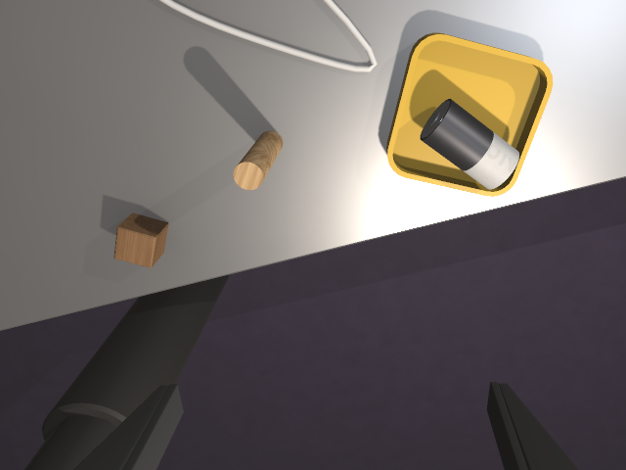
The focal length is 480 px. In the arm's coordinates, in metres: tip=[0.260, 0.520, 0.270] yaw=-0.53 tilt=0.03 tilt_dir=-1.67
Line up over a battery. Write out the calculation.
Battery: pixel (469, 145)
Going straight down, the gripper lands at: (354, 143)
Error right in the picture ≈ 0.077 m
Error up in the picture ≈ 0.008 m
Picture right, in the arm's axes = (cos(yaw), sin(yaw)) = (cos(-0.53), sin(-0.53)) = (0.863, -0.506)
Picture up, in the arm's axes = (-sin(yaw), cos(yaw)) = (0.506, 0.863)
Move = error right · picture right + error up · picture up = 0.077 · (0.863, -0.506) + 0.008 · (0.506, 0.863) = (0.070, -0.032) m
Target = tip + move = (0.260, 0.520) + (0.070, -0.032) = (0.330, 0.488) m
Distance to move = √(0.070² + (-0.032)²) = 0.077 m
Lined up before the move (within 0.02 m)? 0.077 ≥ 0.02, so no
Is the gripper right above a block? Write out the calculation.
Block: pixel (141, 240)
Going straight down, the gripper lands at: (354, 143)
Error right in the picture ≈ -0.155 m
Error up in the picture ≈ -0.062 m
Picture right, in the arm's axes = (cos(yaw), sin(yaw)) = (cos(-0.53), sin(-0.53)) = (0.863, -0.506)
Picture up, in the arm's axes = (-sin(yaw), cos(yaw)) = (0.506, 0.863)
Move = error right · picture right + error up · picture up = -0.155 · (0.863, -0.506) + (-0.062) · (0.506, 0.863) = (-0.165, 0.025) m
Target = tip + move = (0.260, 0.520) + (-0.165, 0.025) = (0.095, 0.545) m
Distance to move = √((-0.165)² + 0.025²) = 0.167 m
Lined up (within 0.02 m)? 0.167 ≥ 0.02, so no
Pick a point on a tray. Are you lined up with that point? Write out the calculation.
Tray: pixel (476, 87)
Going straight down, the gripper lands at: (354, 143)
Error right in the picture ≈ 0.085 m
Error up in the picture ≈ 0.038 m
Picture right, in the arm's axes = (cos(yaw), sin(yaw)) = (cos(-0.53), sin(-0.53)) = (0.863, -0.506)
Picture up, in the arm's axes = (-sin(yaw), cos(yaw)) = (0.506, 0.863)
Move = error right · picture right + error up · picture up = 0.085 · (0.863, -0.506) + 0.038 · (0.506, 0.863) = (0.093, -0.010) m
Target = tip + move = (0.260, 0.520) + (0.093, -0.010) = (0.353, 0.510) m
Distance to move = √(0.093² + (-0.010)²) = 0.094 m
Lined up (within 0.02 m)? 0.094 ≥ 0.02, so no
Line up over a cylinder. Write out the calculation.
Cylinder: pixel (258, 161)
Going straight down, the gripper lands at: (354, 143)
Error right in the picture ≈ -0.055 m
Error up in the picture ≈ 0.008 m (as if seen from straight overhead; perspective puts the point's pixel below the landing spot)
Picture right, in the arm's axes = (cos(yaw), sin(yaw)) = (cos(-0.53), sin(-0.53)) = (0.863, -0.506)
Picture up, in the arm's axes = (-sin(yaw), cos(yaw)) = (0.506, 0.863)
Move = error right · picture right + error up · picture up = -0.055 · (0.863, -0.506) + 0.008 · (0.506, 0.863) = (-0.043, 0.035) m
Target = tip + move = (0.260, 0.520) + (-0.043, 0.035) = (0.217, 0.555) m
Distance to move = √((-0.043)² + 0.035²) = 0.055 m
Lined up before the move (within 0.02 m)? 0.055 ≥ 0.02, so no
